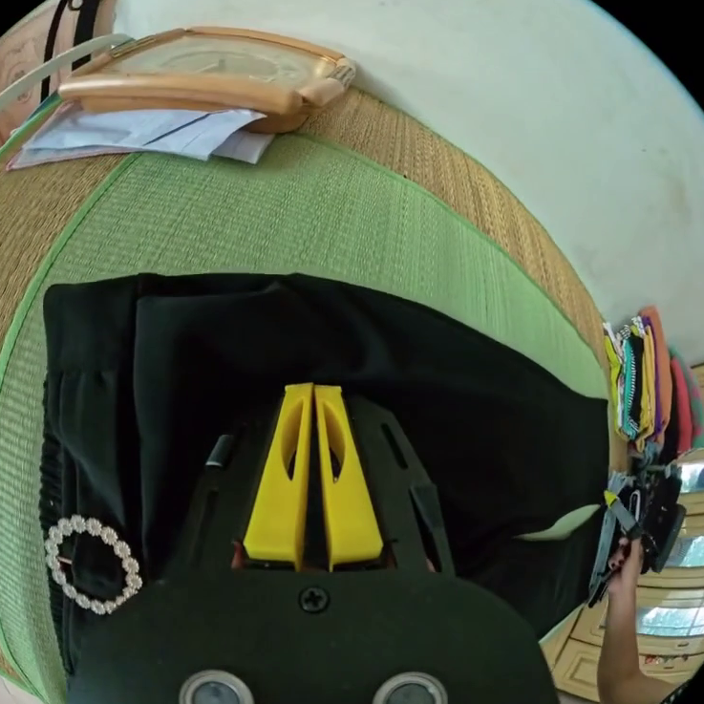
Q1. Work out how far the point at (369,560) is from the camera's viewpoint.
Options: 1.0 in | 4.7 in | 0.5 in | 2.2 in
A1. 2.2 in

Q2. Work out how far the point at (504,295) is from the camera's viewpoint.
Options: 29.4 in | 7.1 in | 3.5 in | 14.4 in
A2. 14.4 in

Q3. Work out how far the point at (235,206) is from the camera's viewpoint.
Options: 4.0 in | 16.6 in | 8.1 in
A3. 8.1 in

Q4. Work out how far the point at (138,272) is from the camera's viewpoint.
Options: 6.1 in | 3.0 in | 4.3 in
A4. 6.1 in

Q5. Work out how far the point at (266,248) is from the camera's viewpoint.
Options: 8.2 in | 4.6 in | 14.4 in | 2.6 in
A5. 8.2 in

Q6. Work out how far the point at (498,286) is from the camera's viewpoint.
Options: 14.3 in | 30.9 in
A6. 14.3 in

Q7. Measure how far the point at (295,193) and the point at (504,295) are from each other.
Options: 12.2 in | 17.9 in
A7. 12.2 in

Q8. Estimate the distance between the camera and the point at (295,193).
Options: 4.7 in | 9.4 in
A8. 9.4 in

